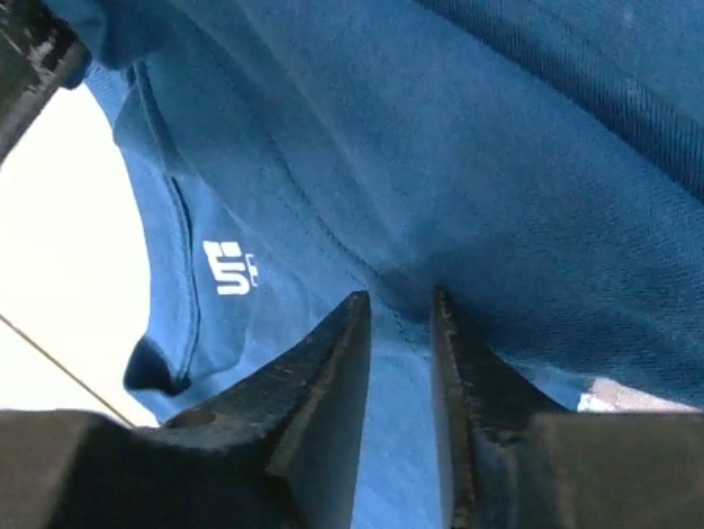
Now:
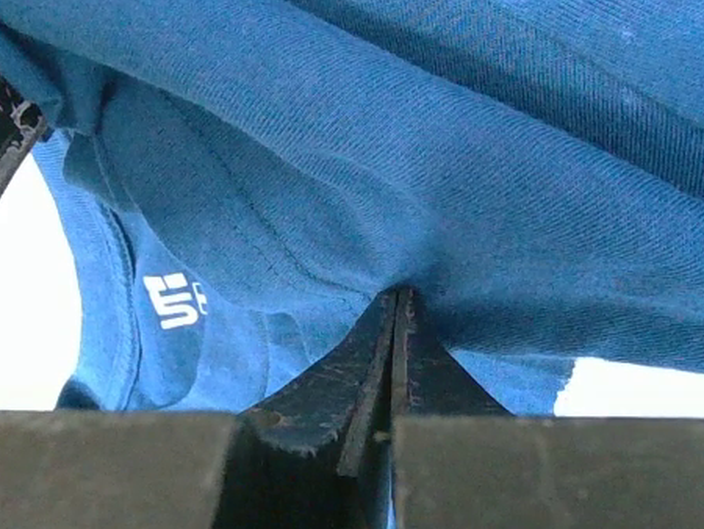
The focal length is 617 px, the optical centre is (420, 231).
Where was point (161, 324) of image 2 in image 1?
[218, 290]
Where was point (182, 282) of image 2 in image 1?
[236, 251]
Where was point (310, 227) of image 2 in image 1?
[336, 203]
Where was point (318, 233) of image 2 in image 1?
[343, 210]
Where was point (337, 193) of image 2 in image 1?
[359, 170]
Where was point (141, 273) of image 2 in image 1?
[199, 238]
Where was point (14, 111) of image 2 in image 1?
moved
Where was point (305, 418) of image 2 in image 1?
on the gripper
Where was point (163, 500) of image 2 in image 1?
on the gripper
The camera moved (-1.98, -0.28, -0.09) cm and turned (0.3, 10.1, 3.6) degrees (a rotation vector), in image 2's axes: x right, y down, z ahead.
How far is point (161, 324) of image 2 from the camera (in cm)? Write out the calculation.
Match in image 1: (218, 290)
Lens distortion: small
Without the rotation = (218, 290) rotated by (-0.3, -10.1, -3.6) degrees = (93, 315)
Parallax in x = 93 - 161 = -68 px
Pixels from centre = 93 - 420 = -327 px
Depth = (focal length * move right - pixels from centre * move ahead) / parallax = (617 * (-1.98) - (-327) * (-0.09)) / (-68) = (-1221.66 - 29.43) / (-68) = -1251.09 / (-68) = 18.4 cm
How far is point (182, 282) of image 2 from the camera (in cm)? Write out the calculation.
Match in image 1: (236, 251)
Lens distortion: small
Without the rotation = (236, 251) rotated by (-0.3, -10.1, -3.6) degrees = (112, 272)
Parallax in x = 112 - 182 = -70 px
Pixels from centre = 112 - 420 = -308 px
Depth = (focal length * move right - pixels from centre * move ahead) / parallax = (617 * (-1.98) - (-308) * (-0.09)) / (-70) = (-1221.66 - 27.72) / (-70) = -1249.38 / (-70) = 17.8 cm
